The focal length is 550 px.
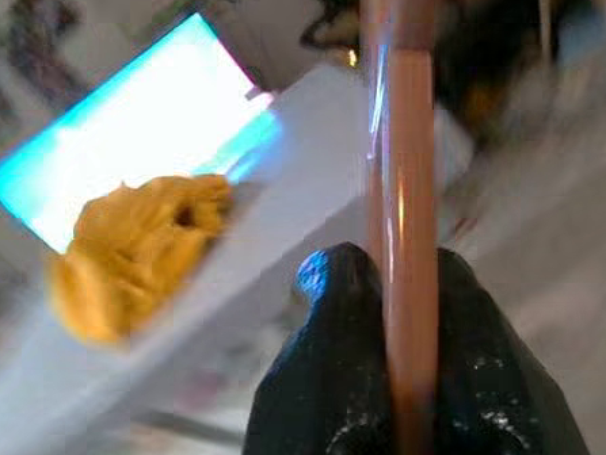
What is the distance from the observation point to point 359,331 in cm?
6.7

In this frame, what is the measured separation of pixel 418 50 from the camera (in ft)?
0.24

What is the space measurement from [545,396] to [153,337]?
46.0 centimetres

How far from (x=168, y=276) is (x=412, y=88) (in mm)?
484

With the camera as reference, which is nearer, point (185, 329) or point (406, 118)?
point (406, 118)

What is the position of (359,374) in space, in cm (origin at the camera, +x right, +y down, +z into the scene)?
(0.6, 1.6, 6.0)

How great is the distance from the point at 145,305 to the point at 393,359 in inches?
19.14

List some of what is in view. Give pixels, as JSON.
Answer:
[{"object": "thin pink hanger", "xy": [397, 140]}]

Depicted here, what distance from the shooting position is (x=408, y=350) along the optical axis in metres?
0.06

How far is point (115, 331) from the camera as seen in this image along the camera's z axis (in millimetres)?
508

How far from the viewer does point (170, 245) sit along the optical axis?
542mm

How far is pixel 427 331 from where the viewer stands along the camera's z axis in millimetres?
64

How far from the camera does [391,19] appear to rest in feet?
0.24

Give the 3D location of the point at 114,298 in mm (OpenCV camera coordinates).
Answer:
(-172, 66, 515)

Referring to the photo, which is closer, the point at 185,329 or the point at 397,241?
the point at 397,241

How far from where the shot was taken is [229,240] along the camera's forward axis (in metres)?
0.55
